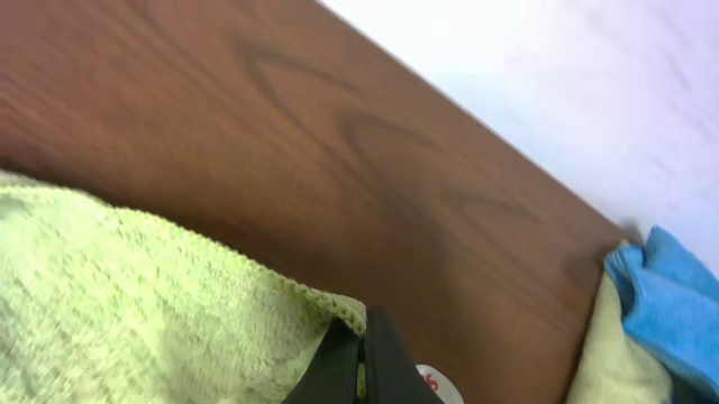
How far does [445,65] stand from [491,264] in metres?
0.195

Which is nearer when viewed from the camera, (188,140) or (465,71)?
(188,140)

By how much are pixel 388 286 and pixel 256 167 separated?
0.116m

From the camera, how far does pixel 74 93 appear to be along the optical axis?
205 mm

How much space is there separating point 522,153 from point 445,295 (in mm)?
208

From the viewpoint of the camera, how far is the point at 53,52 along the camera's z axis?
8.23 inches

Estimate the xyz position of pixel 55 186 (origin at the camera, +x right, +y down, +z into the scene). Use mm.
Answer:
(-152, -7, 183)

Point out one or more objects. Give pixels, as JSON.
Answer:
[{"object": "small white tag", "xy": [436, 385]}]

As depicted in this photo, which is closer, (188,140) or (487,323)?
(188,140)

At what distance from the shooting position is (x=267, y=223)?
0.224 metres

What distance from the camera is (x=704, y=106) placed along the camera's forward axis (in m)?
0.300

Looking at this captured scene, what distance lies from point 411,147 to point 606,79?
0.180 meters

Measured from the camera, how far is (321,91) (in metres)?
0.287

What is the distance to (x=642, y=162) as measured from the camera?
0.351 meters

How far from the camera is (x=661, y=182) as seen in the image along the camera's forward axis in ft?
1.178

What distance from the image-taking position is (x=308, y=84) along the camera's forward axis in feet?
0.932

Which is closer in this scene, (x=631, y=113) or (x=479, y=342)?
(x=479, y=342)

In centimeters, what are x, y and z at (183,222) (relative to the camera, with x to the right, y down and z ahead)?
(-9.6, 1.3, 20.3)
